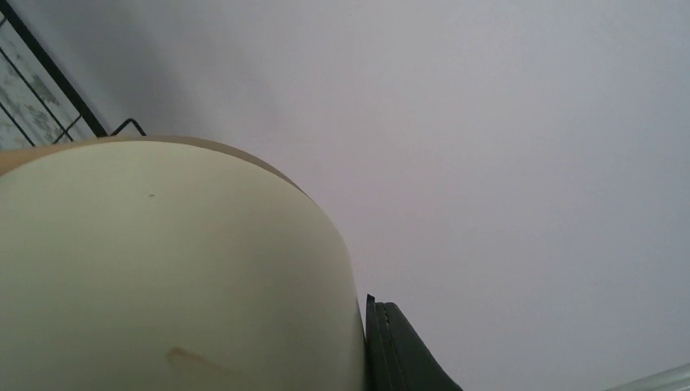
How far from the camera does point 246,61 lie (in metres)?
0.47

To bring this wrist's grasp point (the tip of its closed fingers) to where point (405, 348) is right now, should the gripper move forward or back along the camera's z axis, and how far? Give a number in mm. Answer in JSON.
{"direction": "back", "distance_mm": 29}

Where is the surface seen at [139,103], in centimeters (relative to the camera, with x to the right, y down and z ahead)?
(-31.8, -14.5, 53.2)

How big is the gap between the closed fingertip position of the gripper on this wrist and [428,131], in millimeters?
378

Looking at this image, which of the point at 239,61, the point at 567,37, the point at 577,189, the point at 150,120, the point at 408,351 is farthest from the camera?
the point at 150,120

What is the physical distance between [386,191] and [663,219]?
329 mm

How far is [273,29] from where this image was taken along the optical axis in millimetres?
451

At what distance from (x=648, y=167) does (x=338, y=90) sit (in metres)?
0.38

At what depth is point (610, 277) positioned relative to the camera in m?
0.44

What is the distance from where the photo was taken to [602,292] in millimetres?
445

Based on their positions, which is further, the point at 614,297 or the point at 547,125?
the point at 614,297

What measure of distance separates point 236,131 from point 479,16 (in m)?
0.35

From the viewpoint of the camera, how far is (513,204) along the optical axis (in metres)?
0.44

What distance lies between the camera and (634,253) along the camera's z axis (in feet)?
1.39

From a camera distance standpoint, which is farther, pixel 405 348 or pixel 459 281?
pixel 459 281

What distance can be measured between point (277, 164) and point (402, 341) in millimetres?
454

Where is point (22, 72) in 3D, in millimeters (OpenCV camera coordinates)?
(-500, -194, 534)

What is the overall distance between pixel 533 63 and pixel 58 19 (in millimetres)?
672

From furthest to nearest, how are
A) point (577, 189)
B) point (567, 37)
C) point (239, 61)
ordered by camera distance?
point (239, 61)
point (577, 189)
point (567, 37)

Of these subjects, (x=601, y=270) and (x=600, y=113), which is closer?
(x=600, y=113)

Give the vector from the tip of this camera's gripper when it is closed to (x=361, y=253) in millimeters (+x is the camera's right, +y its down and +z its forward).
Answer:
(20, 46, 414)

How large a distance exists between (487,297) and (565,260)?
110 mm

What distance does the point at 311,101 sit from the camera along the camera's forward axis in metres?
0.47

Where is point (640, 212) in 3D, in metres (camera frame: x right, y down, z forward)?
(0.349, 0.016, 0.410)

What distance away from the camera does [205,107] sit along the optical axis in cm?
50.6

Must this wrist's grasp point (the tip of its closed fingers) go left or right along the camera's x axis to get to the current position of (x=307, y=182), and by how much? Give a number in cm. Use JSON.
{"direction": "left", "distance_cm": 5.7}

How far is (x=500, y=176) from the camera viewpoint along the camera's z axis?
43.3 cm
